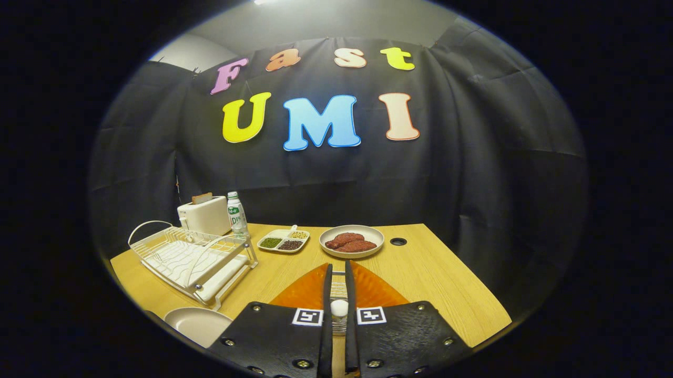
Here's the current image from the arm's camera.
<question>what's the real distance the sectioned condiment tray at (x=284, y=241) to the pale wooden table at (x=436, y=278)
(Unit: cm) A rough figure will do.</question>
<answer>~47 centimeters.</answer>
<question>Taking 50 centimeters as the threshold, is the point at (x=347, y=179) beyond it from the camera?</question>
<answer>Yes.</answer>
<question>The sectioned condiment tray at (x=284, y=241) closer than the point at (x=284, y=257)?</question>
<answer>No.</answer>
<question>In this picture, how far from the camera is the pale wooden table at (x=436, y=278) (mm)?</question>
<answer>~303 millimeters.</answer>
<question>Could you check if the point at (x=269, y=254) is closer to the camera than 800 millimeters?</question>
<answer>Yes.</answer>
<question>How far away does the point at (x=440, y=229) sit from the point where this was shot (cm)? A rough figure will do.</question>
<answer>~78 centimeters.</answer>
